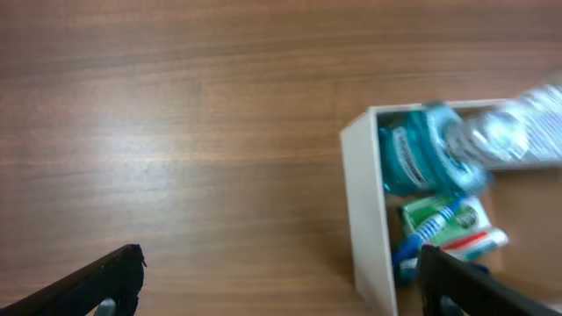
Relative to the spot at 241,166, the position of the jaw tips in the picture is lower.
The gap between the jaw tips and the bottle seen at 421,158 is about 18.2 cm.
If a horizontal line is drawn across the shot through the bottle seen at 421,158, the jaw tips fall below it.
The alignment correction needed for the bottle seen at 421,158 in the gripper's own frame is 11.5 cm to the right and 2.9 cm down.
